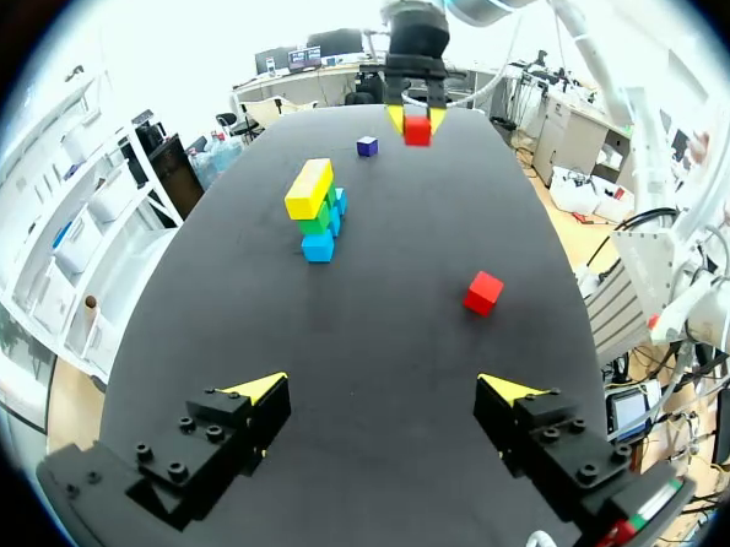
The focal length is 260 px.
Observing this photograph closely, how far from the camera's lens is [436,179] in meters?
0.420

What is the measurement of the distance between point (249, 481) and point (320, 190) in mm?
323

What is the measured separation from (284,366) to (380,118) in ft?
2.198

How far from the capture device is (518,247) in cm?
31.2

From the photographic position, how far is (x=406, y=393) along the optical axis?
21.7cm

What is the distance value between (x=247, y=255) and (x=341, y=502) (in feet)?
1.072

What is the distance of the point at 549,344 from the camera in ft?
0.736

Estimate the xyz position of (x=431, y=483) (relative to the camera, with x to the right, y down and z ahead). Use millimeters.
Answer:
(53, 179, 160)

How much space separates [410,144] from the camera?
0.896 feet

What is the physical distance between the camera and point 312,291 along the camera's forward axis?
11.74 inches

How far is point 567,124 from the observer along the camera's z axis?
1.172 meters

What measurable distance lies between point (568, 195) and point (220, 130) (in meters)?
2.925

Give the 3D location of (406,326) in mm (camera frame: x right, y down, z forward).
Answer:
(43, 55, 259)

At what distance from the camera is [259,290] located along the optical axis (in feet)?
1.006

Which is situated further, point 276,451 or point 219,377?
point 219,377

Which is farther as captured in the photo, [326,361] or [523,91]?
[523,91]

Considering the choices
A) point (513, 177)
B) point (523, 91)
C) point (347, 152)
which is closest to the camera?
point (513, 177)

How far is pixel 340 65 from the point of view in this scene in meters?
1.866

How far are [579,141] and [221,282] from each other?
223.0cm

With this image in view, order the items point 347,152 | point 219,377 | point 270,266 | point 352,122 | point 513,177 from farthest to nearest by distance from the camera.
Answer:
point 352,122 → point 347,152 → point 513,177 → point 270,266 → point 219,377

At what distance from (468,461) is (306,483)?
0.145 m

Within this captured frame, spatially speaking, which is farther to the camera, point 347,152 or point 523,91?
point 523,91

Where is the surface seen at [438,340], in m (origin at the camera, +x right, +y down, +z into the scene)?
(0.074, 0.067, 0.246)
